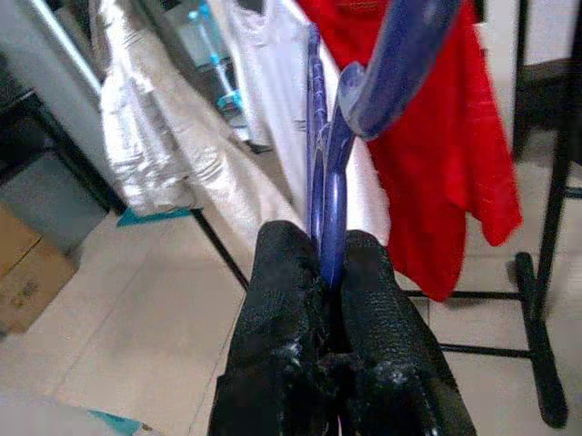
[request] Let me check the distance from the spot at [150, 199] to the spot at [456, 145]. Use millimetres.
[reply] The distance is about 478 mm.
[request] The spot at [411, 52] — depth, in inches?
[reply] Depth: 2 in.
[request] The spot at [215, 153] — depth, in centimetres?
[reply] 56 cm, roughly.
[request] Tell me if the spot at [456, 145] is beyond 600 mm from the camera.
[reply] no
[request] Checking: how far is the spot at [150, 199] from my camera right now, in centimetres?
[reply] About 63 cm from the camera.
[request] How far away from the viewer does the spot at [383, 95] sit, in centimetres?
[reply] 5 cm, roughly.
